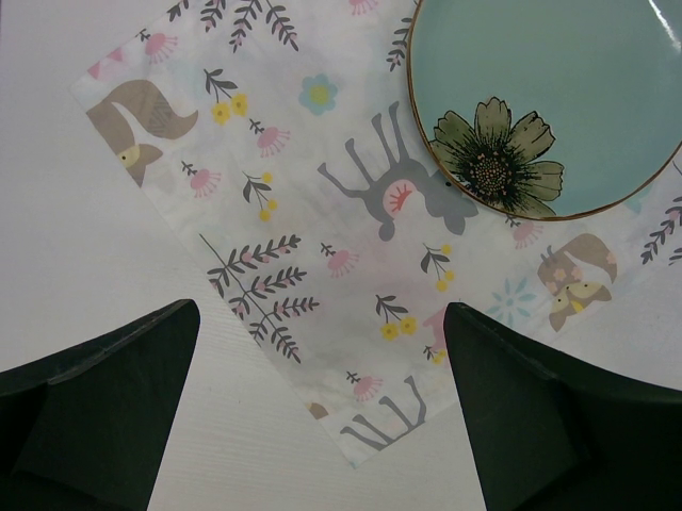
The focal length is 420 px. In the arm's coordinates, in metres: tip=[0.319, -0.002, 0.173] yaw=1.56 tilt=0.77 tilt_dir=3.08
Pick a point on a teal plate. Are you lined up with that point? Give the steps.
Teal plate: pixel (548, 100)
Going straight down, the gripper lands at: (320, 260)
Offset right in the image ≈ 0.157 m
Offset up in the image ≈ 0.113 m
Image right, in the arm's axes = (cos(yaw), sin(yaw)) = (cos(1.56), sin(1.56)) = (0.011, 1.000)
Image up, in the arm's axes = (-sin(yaw), cos(yaw)) = (-1.000, 0.011)
Move = offset right · image right + offset up · image up = 0.157 · (0.011, 1.000) + 0.113 · (-1.000, 0.011) = (-0.111, 0.158) m
New position = tip + move = (0.319, -0.002) + (-0.111, 0.158) = (0.208, 0.156) m
Length of the move = √((-0.111)² + 0.158²) = 0.193 m
Lined up (within 0.02 m)? 0.193 ≥ 0.02, so no
